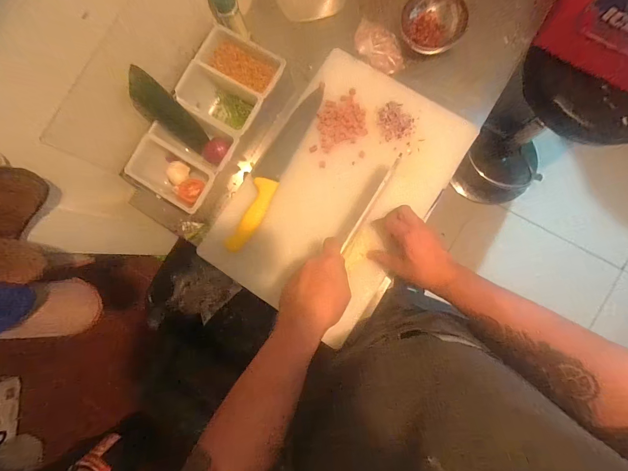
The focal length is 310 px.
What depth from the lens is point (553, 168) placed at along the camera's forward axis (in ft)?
3.926

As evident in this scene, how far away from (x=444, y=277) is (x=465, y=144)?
0.807 ft

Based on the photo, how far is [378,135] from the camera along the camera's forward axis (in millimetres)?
527

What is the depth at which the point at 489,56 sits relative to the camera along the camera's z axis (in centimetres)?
54.2

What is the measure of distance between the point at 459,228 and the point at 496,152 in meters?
0.309

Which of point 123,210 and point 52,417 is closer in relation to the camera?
point 123,210

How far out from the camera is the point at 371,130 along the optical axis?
1.728 feet

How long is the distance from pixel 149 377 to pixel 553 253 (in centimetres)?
159.9

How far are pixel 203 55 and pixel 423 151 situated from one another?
1.302 ft

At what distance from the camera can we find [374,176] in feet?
1.731

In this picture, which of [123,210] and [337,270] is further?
[123,210]

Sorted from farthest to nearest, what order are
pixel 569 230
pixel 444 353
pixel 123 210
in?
1. pixel 569 230
2. pixel 123 210
3. pixel 444 353

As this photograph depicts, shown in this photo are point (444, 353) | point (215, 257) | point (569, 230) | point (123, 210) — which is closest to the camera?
point (444, 353)

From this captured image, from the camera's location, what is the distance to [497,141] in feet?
3.625

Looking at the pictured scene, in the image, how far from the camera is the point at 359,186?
20.74 inches

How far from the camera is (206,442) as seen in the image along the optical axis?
0.925ft

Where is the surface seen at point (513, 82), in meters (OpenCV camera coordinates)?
(0.641, -0.493, 0.986)

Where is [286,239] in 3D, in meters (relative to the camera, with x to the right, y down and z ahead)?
(-0.047, 0.006, 0.523)

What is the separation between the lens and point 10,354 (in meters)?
1.001

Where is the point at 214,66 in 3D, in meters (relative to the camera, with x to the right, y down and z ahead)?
(-0.165, -0.281, 0.510)

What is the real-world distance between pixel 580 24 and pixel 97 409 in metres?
1.818

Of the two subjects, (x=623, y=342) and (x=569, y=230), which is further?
(x=569, y=230)

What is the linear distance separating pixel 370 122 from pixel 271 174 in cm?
19.3
